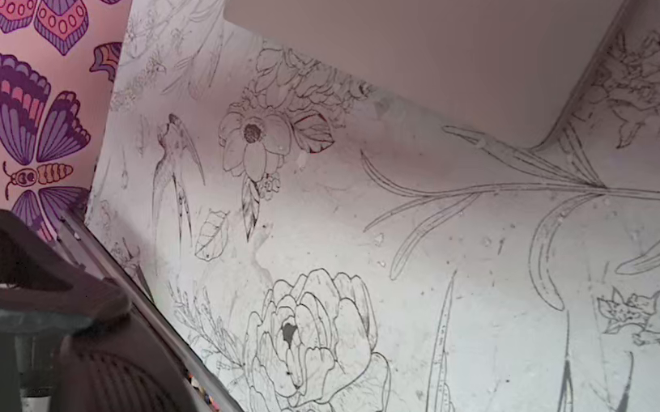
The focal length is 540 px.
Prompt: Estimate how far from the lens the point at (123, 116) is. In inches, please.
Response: Roughly 25.1 in.

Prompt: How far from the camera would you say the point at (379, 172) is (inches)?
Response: Roughly 13.9 in.

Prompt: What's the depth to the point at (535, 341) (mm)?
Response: Roughly 280 mm.

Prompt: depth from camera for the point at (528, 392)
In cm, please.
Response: Roughly 27.9 cm.

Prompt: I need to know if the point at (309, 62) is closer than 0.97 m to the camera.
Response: Yes.

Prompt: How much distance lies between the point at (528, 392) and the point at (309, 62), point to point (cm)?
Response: Roughly 24.2 cm.

